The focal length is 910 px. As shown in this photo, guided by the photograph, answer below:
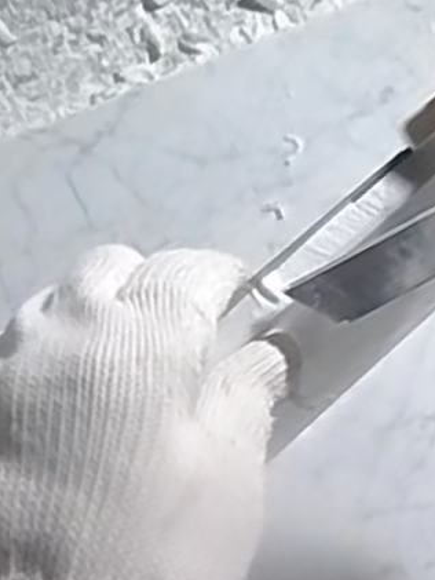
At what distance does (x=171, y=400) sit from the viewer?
0.208 meters

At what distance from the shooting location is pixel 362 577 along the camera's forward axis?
0.385m

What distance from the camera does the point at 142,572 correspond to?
196mm

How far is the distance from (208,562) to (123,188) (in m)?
0.259

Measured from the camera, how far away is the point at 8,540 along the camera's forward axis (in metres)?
0.201

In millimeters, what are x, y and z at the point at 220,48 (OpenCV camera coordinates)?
(2, -117, 466)

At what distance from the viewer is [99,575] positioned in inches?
7.65

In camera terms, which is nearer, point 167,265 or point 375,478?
point 167,265

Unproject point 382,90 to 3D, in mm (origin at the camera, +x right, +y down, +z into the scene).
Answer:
(80, -95, 450)

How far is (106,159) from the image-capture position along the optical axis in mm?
440

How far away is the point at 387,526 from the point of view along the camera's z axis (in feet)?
1.275

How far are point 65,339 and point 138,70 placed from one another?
10.97 inches

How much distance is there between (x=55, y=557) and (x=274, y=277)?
10.5 centimetres

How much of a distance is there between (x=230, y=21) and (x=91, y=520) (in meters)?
0.332

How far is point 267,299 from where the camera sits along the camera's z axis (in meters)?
0.262

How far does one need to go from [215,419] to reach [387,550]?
0.626ft

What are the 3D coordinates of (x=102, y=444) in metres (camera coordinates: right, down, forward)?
(-0.025, 0.034, 0.198)

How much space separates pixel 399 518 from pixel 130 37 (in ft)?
0.877

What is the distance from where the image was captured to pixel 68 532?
19.6cm
